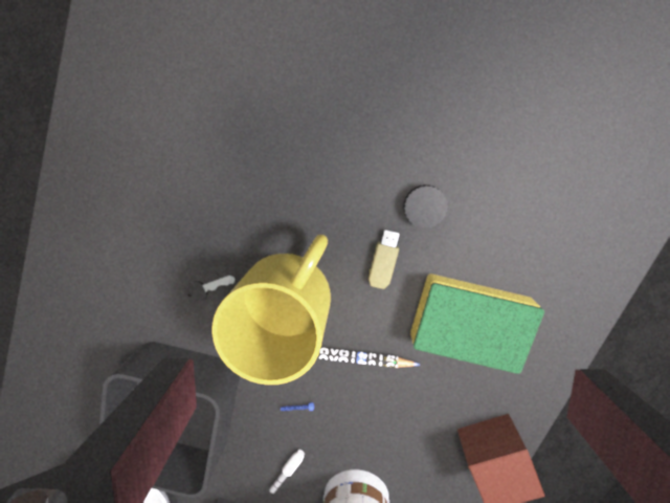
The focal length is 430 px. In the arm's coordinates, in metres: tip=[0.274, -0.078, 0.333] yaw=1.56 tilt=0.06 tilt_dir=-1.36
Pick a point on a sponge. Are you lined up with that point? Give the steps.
Sponge: pixel (475, 324)
Spot straight below the gripper: (371, 202)
Error right in the image: about 0.089 m
Error up in the image: about -0.093 m
Image right, in the arm's axes = (cos(yaw), sin(yaw)) = (cos(1.56), sin(1.56)) = (0.011, 1.000)
Image up, in the arm's axes = (-sin(yaw), cos(yaw)) = (-1.000, 0.011)
Move = error right * image right + error up * image up = 0.089 * (0.011, 1.000) + (-0.093) * (-1.000, 0.011) = (0.094, 0.088) m
Goal = tip + move = (0.274, -0.078) + (0.094, 0.088) = (0.368, 0.010) m
Distance to move = sqrt(0.094^2 + 0.088^2) = 0.129 m
Lined up (within 0.02 m)? 0.129 >= 0.02, so no
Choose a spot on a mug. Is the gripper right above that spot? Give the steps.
Mug: pixel (274, 319)
Spot straight below the gripper: (371, 202)
Error right in the image: about -0.083 m
Error up in the image: about -0.109 m
Image right, in the arm's axes = (cos(yaw), sin(yaw)) = (cos(1.56), sin(1.56)) = (0.011, 1.000)
Image up, in the arm's axes = (-sin(yaw), cos(yaw)) = (-1.000, 0.011)
Move = error right * image right + error up * image up = -0.083 * (0.011, 1.000) + (-0.109) * (-1.000, 0.011) = (0.108, -0.084) m
Goal = tip + move = (0.274, -0.078) + (0.108, -0.084) = (0.382, -0.162) m
Distance to move = sqrt(0.108^2 + (-0.084)^2) = 0.137 m
Lined up (within 0.02 m)? 0.137 >= 0.02, so no
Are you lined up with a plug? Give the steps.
Plug: pixel (384, 260)
Spot straight below the gripper: (371, 202)
Error right in the image: about 0.014 m
Error up in the image: about -0.048 m
Image right, in the arm's axes = (cos(yaw), sin(yaw)) = (cos(1.56), sin(1.56)) = (0.011, 1.000)
Image up, in the arm's axes = (-sin(yaw), cos(yaw)) = (-1.000, 0.011)
Move = error right * image right + error up * image up = 0.014 * (0.011, 1.000) + (-0.048) * (-1.000, 0.011) = (0.048, 0.013) m
Goal = tip + move = (0.274, -0.078) + (0.048, 0.013) = (0.322, -0.065) m
Distance to move = sqrt(0.048^2 + 0.013^2) = 0.050 m
Lined up (within 0.02 m)? 0.050 >= 0.02, so no
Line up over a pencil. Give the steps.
Pencil: pixel (364, 357)
Spot straight below the gripper: (371, 202)
Error right in the image: about 0.001 m
Error up in the image: about -0.140 m
Image right, in the arm's axes = (cos(yaw), sin(yaw)) = (cos(1.56), sin(1.56)) = (0.011, 1.000)
Image up, in the arm's axes = (-sin(yaw), cos(yaw)) = (-1.000, 0.011)
Move = error right * image right + error up * image up = 0.001 * (0.011, 1.000) + (-0.140) * (-1.000, 0.011) = (0.140, -0.001) m
Goal = tip + move = (0.274, -0.078) + (0.140, -0.001) = (0.414, -0.079) m
Distance to move = sqrt(0.140^2 + (-0.001)^2) = 0.140 m
Lined up to begin with (within 0.02 m)? 0.140 >= 0.02, so no
